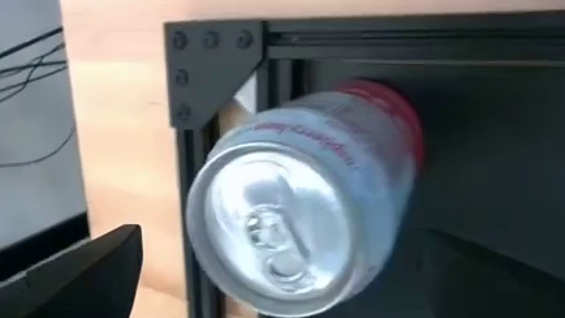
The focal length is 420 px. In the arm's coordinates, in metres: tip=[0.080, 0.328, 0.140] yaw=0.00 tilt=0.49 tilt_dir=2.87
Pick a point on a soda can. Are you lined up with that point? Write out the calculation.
Soda can: pixel (302, 187)
Where the gripper would land: (292, 238)
Error right in the image ≈ 0.003 m
Error up in the image ≈ 0.015 m
Image right, in the arm's axes = (cos(yaw), sin(yaw)) = (cos(0.00), sin(0.00)) = (1.000, 0.000)
Image up, in the arm's axes = (-sin(yaw), cos(yaw)) = (0.000, 1.000)
Move = error right × image right + error up × image up = 0.003 × (1.000, 0.000) + 0.015 × (0.000, 1.000) = (0.003, 0.015) m
New position = tip + move = (0.080, 0.328) + (0.003, 0.015) = (0.083, 0.343) m
Distance to move = √(0.003² + 0.015²) = 0.015 m
Lined up (within 0.02 m)? 0.015 < 0.02, so yes
